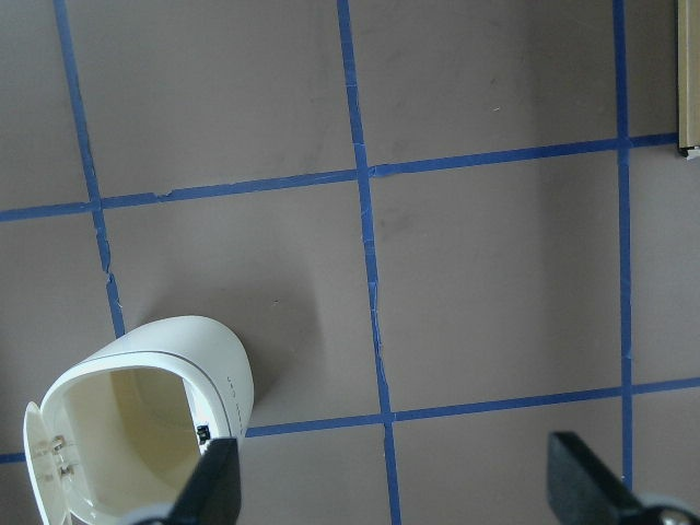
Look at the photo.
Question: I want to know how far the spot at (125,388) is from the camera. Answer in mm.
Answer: approximately 471 mm

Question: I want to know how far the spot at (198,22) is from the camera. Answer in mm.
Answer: approximately 428 mm

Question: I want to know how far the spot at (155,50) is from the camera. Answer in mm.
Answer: approximately 431 mm

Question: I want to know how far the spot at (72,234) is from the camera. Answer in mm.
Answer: approximately 456 mm

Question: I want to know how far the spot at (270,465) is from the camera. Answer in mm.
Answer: approximately 502 mm

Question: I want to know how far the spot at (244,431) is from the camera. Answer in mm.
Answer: approximately 414 mm

